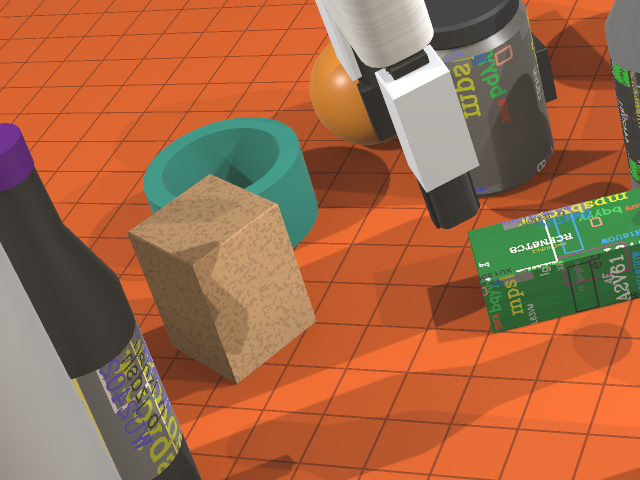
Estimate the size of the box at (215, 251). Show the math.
Actual size ≈ 10.7 cm
Endpoints: (190, 188), (260, 364)
Apparent size = √((260 − 190)² + (364 − 188)²) = 189 px
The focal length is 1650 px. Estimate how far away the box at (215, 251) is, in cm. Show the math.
Distance from the camera = focal length × actual size / apparent size = 1650 × 10.7 / 189 = 93.4 cm
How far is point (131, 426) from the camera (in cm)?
79.3
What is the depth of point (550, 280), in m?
0.879
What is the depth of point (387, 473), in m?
0.832
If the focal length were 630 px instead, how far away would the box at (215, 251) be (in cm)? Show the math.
Distance from the camera = focal length × actual size / apparent size = 630 × 10.7 / 189 = 35.7 cm
